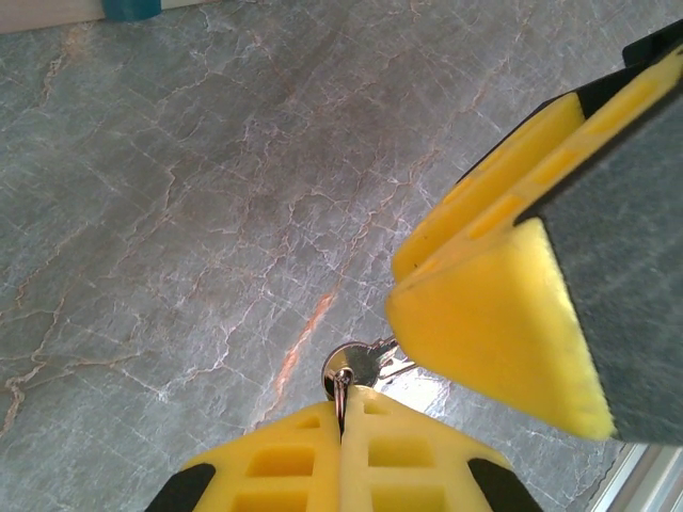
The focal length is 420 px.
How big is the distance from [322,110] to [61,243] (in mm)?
142

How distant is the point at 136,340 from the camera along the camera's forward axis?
0.583 ft

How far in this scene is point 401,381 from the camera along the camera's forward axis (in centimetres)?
21.8

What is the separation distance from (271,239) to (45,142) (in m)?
0.106

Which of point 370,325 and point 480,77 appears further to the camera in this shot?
point 480,77

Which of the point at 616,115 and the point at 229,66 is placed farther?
the point at 229,66

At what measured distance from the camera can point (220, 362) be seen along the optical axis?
188 millimetres

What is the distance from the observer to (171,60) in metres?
0.204

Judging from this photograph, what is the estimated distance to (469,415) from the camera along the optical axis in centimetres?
22.8

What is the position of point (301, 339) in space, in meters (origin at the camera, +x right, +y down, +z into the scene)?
(-0.017, 0.040, 0.203)

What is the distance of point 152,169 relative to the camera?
192 mm

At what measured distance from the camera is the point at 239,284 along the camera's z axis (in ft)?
0.647

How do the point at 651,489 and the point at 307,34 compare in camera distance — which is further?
the point at 651,489

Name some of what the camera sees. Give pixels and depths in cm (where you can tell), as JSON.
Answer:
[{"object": "small silver key", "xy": [363, 363], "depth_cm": 9.6}, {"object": "padlock", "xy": [130, 9]}]

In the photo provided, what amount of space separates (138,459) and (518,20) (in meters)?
0.354

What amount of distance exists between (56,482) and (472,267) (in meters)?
0.182

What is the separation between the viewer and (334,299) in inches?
8.36

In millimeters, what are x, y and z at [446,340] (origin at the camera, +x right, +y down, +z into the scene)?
(19, 15, 74)
